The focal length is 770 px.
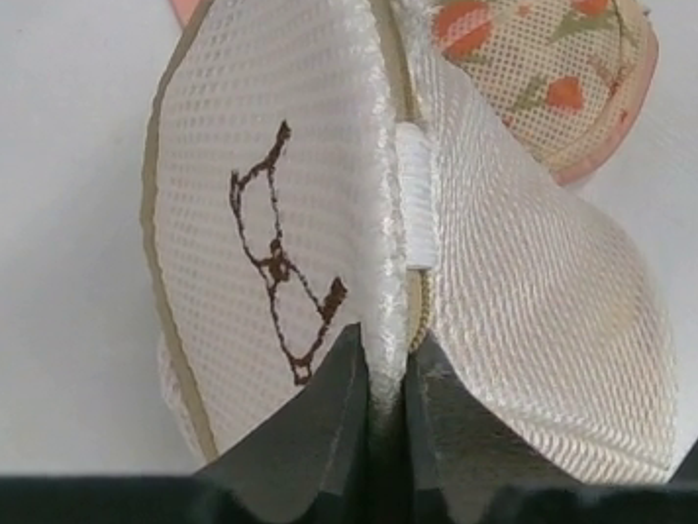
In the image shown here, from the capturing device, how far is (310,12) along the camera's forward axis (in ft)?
0.476

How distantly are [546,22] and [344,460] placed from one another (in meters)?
0.320

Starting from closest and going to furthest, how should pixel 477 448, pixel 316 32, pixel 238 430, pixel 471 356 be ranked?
pixel 477 448, pixel 316 32, pixel 471 356, pixel 238 430

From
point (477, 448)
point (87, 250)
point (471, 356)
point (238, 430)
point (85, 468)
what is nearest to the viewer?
point (477, 448)

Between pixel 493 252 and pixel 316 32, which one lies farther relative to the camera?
pixel 493 252

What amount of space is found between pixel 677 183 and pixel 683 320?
0.246ft

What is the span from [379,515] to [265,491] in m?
0.046

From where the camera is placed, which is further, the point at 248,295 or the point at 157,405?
the point at 157,405

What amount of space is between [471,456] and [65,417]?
0.294 m

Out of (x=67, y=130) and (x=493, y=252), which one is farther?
(x=67, y=130)

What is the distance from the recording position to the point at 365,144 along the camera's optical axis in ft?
0.409

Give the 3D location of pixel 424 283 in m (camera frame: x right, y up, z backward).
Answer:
(0.012, -0.003, -0.122)

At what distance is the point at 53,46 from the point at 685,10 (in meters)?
0.349

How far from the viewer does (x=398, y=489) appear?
4.53 inches

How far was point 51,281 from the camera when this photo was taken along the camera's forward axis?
360 mm

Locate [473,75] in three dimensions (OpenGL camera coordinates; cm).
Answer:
(5.9, 8.7, -35.8)

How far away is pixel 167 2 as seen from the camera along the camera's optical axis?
41.3cm

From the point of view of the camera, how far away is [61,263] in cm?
36.3

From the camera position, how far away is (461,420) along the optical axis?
97mm

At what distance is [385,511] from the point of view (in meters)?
0.115

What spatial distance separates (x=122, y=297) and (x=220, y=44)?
7.85 inches

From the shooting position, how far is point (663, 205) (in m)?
0.391

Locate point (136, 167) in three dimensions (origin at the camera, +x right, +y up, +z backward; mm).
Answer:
(-103, 46, -382)
